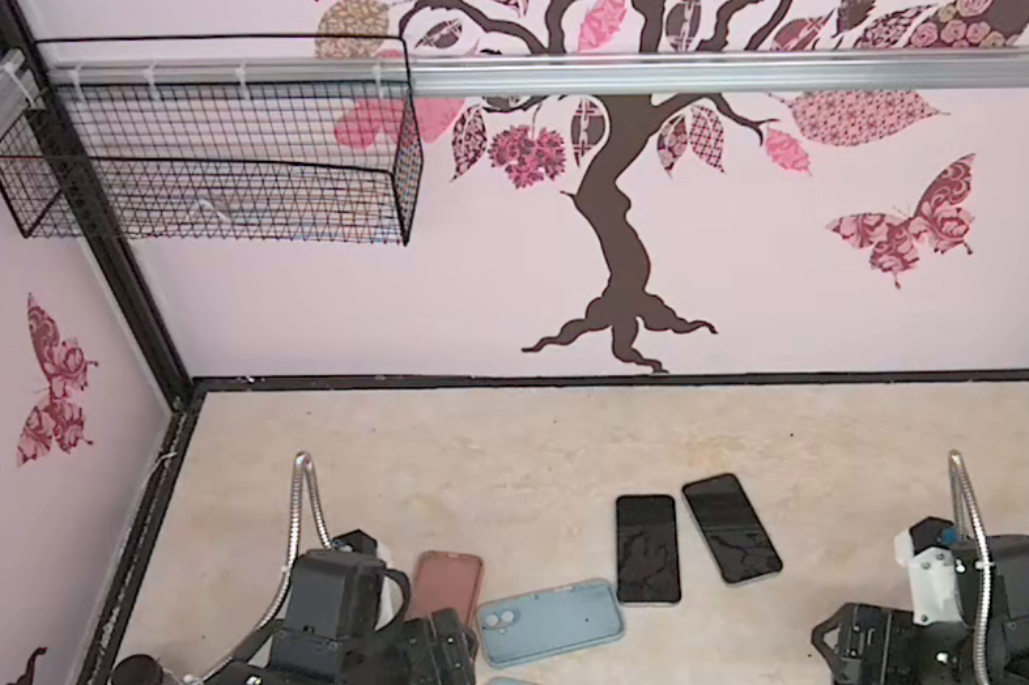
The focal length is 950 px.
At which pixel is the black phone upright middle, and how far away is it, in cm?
(645, 526), 109.2 cm
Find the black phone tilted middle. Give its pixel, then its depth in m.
(727, 519), 1.083 m
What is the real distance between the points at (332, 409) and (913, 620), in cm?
76.9
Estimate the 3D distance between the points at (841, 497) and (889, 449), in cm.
10.4
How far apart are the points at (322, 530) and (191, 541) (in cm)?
42.5
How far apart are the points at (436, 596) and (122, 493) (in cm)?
40.8
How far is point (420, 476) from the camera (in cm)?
113.3
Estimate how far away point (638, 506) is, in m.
1.100
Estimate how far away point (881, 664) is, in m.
0.768
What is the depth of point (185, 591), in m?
1.037
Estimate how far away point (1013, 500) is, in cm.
111.8
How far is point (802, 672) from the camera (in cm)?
97.7
